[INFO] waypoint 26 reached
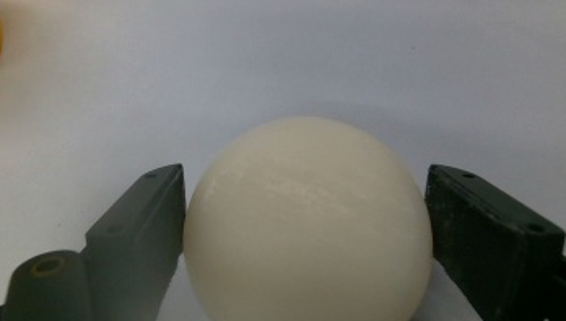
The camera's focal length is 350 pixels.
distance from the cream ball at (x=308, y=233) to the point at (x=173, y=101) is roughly 4 inches
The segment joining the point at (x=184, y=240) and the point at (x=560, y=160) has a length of 5 inches.
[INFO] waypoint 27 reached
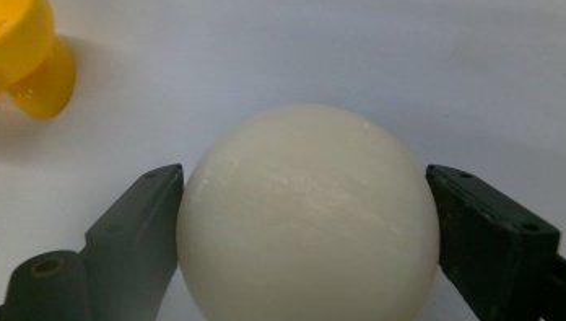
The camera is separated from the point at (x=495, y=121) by 6 inches.
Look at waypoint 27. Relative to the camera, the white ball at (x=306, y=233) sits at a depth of 3 inches.
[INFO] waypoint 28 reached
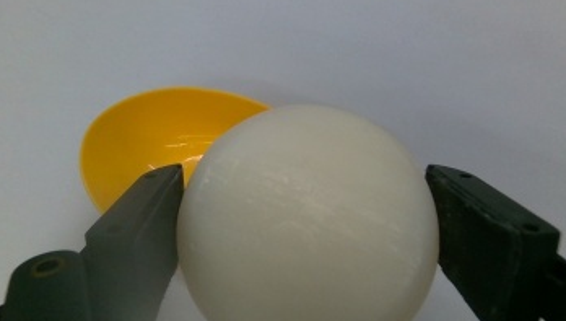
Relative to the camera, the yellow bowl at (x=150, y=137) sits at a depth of 7 inches.
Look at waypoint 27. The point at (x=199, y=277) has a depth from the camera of 3 inches.
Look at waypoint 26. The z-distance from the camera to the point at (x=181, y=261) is 4 inches.
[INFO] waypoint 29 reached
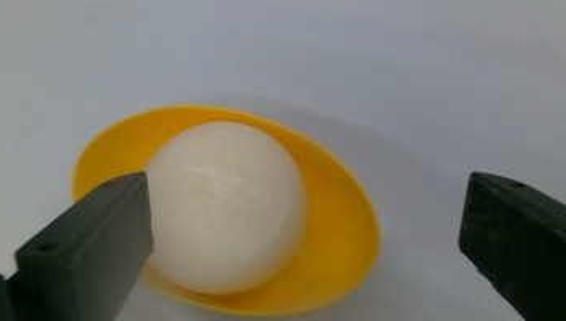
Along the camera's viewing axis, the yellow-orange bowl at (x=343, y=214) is 6 inches out.
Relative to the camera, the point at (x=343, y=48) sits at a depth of 9 inches.
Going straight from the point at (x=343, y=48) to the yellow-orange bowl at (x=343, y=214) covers 5 inches.
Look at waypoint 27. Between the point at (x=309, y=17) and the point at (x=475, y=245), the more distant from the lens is the point at (x=309, y=17).
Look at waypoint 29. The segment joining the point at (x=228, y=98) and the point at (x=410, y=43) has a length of 5 inches.
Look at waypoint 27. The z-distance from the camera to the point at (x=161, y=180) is 3 inches.
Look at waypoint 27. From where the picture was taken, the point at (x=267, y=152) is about 3 inches away.
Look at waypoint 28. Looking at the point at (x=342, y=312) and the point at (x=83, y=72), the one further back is the point at (x=83, y=72).
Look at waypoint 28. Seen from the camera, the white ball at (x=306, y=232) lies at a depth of 3 inches.
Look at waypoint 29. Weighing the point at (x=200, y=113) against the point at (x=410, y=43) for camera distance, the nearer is the point at (x=200, y=113).
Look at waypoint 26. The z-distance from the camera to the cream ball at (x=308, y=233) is 3 inches.
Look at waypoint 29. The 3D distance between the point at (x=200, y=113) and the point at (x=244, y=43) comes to 4 inches.
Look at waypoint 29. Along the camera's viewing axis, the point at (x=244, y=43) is 9 inches out.
